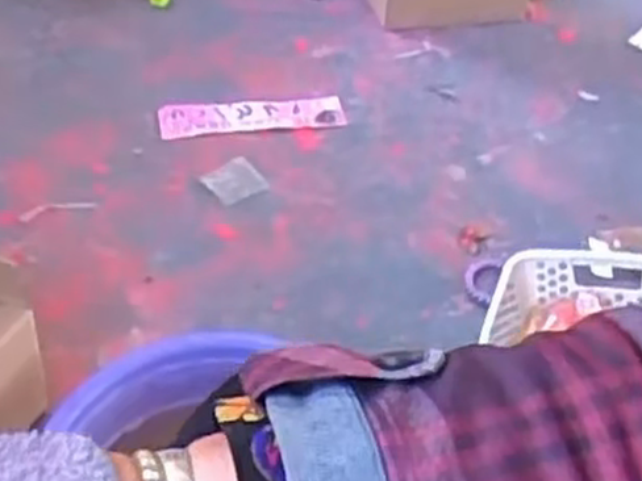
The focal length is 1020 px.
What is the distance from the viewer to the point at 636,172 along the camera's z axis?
1.306 m

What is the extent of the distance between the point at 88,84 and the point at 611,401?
3.688 feet

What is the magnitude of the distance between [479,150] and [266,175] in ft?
0.913

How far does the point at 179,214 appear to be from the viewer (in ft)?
3.833

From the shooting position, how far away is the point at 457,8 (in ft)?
4.963

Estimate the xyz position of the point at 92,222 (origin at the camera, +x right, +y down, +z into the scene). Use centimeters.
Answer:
(-25.7, -2.2, 115.1)

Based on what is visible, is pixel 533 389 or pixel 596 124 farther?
pixel 596 124

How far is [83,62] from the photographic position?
1.390 meters

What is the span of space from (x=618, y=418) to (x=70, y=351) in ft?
2.522

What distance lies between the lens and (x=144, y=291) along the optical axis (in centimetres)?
107.7

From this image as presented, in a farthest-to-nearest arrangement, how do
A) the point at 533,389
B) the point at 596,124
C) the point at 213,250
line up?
1. the point at 596,124
2. the point at 213,250
3. the point at 533,389

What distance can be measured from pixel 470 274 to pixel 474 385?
2.575ft

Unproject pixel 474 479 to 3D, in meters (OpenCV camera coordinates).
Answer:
(0.046, 0.071, 0.320)

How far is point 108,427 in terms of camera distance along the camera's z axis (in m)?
0.871

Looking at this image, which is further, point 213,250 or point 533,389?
point 213,250

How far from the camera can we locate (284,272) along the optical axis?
1.099 m

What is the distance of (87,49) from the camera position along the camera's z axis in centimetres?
141.2

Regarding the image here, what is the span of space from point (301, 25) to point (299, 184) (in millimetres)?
358

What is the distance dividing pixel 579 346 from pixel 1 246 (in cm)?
86.4

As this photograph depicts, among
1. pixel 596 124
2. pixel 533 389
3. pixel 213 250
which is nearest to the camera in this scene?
pixel 533 389

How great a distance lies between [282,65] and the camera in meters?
1.413

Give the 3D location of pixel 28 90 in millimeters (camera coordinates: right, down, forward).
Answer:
(-388, -201, 1339)
